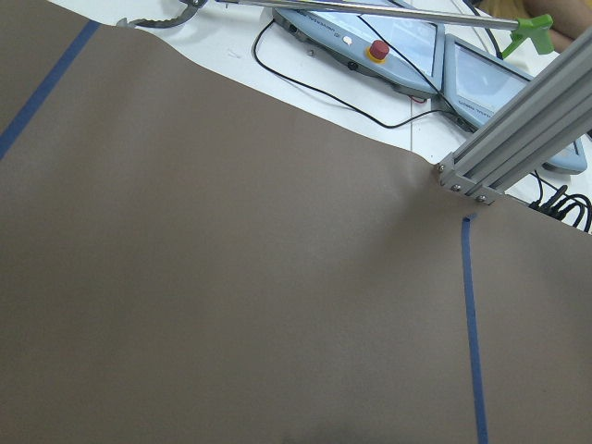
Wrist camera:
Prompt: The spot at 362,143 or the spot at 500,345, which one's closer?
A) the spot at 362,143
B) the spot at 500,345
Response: B

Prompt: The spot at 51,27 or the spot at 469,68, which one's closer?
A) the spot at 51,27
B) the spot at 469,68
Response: A

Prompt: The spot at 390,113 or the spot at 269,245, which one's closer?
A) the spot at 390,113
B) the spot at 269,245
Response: B

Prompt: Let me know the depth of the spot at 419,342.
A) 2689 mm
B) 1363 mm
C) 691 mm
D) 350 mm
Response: D

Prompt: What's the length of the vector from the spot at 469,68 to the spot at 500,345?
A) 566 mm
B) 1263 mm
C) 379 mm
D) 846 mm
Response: A

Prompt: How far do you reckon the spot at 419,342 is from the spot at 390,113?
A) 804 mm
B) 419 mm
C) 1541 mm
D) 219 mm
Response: B

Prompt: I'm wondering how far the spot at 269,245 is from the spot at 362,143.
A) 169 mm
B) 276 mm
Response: A

